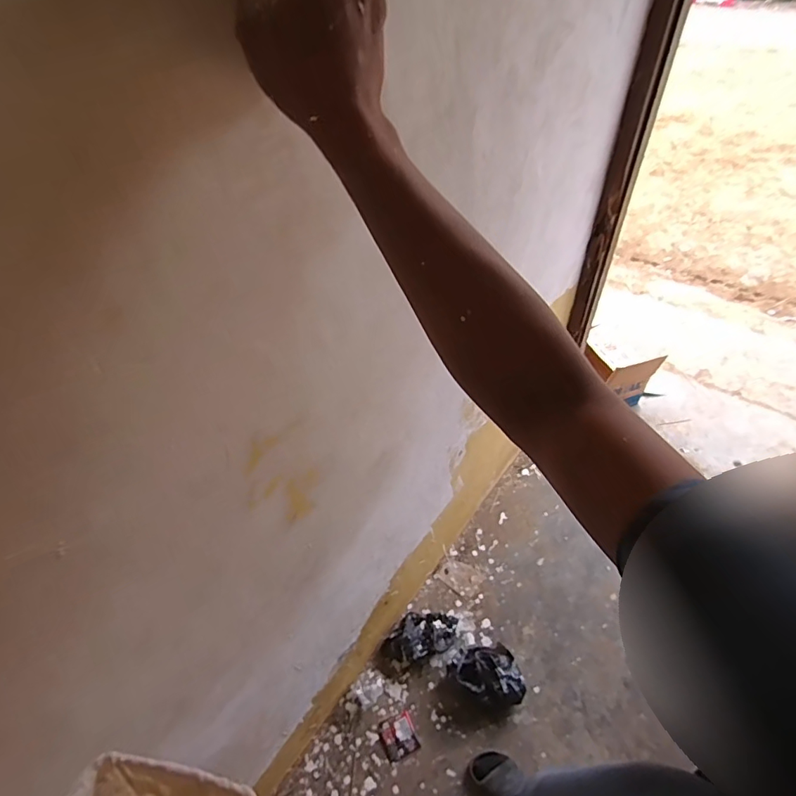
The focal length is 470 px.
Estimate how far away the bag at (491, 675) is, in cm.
130.4
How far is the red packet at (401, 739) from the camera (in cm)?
124.9
